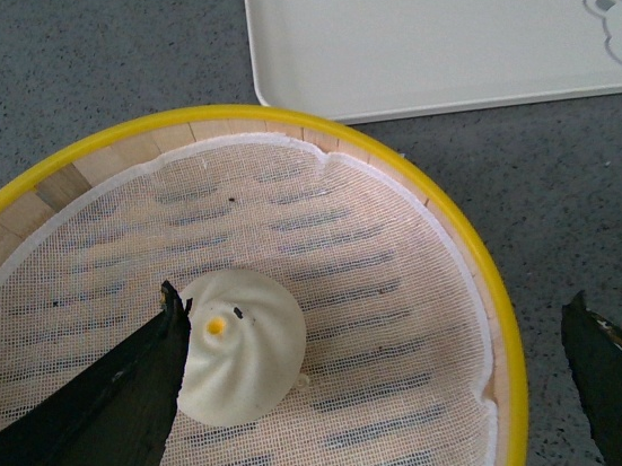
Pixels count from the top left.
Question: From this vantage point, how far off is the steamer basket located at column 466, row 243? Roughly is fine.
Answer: Its depth is about 17 centimeters.

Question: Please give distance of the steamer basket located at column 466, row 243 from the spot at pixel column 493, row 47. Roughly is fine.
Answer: Estimated: 21 centimeters.

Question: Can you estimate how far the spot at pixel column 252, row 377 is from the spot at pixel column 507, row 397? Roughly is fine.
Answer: It's about 9 centimeters.

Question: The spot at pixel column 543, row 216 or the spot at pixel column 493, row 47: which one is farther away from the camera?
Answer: The spot at pixel column 493, row 47 is the farther one.

